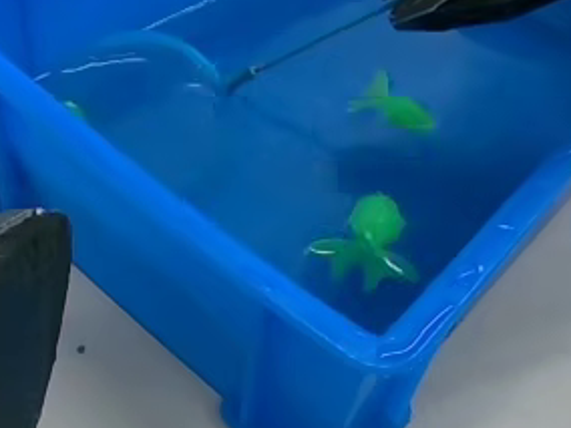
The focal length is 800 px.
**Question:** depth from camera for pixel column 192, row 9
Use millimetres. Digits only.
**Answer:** 307

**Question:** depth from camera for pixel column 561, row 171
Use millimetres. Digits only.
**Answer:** 213

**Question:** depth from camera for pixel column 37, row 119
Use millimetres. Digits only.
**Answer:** 202

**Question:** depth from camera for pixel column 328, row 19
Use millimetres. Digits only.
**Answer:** 348

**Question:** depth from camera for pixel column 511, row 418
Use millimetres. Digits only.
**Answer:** 233

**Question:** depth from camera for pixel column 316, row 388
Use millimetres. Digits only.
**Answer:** 190

